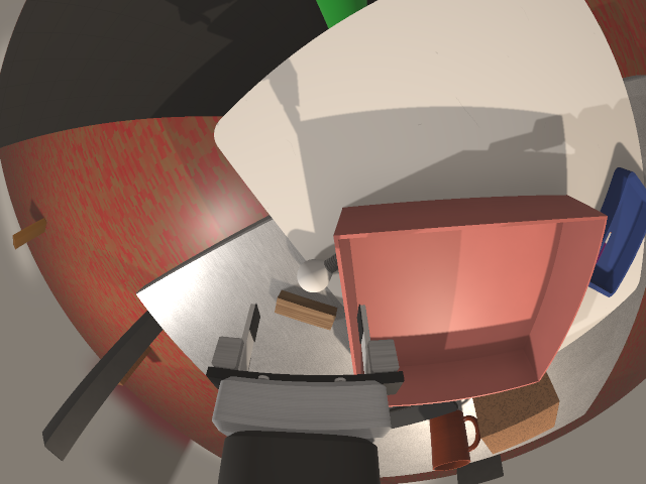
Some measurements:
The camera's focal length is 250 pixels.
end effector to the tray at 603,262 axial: 3.3cm
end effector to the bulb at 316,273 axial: 6.6cm
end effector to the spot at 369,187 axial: 9.8cm
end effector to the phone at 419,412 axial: 1.1cm
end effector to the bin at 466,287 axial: 6.1cm
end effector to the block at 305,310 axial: 7.3cm
